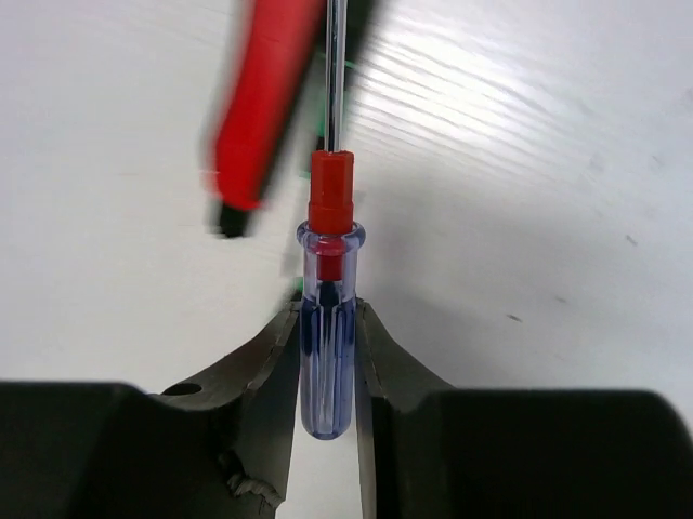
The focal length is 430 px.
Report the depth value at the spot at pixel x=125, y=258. 9.4 inches
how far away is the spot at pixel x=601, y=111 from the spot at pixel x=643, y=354 4.2 inches
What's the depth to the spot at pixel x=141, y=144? 8.6 inches
